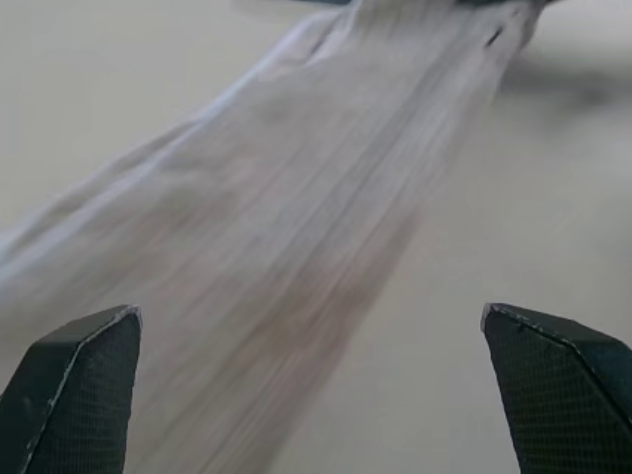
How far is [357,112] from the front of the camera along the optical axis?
0.248 m

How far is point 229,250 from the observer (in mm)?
176

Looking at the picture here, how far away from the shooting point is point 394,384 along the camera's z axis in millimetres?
153

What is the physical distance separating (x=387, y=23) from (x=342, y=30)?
2.3 cm

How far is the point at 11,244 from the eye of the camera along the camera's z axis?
17.3cm

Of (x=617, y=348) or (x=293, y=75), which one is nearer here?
(x=617, y=348)

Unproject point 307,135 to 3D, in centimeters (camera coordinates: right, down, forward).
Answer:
(-0.4, -3.9, 23.3)

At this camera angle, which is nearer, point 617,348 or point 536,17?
point 617,348

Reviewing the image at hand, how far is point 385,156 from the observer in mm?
227

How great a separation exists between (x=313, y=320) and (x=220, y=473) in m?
0.050

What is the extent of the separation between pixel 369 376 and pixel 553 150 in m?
0.147

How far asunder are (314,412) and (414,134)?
135 mm

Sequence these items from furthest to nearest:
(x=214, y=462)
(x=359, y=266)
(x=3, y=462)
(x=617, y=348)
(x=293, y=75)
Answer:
(x=293, y=75) → (x=359, y=266) → (x=214, y=462) → (x=617, y=348) → (x=3, y=462)

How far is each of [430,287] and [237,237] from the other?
61mm

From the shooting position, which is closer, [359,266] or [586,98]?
[359,266]

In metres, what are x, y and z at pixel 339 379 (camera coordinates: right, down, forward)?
(0.006, 0.037, 0.150)

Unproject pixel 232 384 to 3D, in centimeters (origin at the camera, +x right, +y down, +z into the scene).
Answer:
(-2.1, 3.7, 14.3)

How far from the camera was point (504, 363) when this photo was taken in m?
0.099

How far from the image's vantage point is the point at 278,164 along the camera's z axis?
8.52 inches

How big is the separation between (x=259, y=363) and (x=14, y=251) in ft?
0.279

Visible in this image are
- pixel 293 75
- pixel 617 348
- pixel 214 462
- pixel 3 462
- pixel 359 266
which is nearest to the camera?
pixel 3 462

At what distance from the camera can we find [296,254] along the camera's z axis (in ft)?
0.590

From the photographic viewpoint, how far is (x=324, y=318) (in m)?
0.163
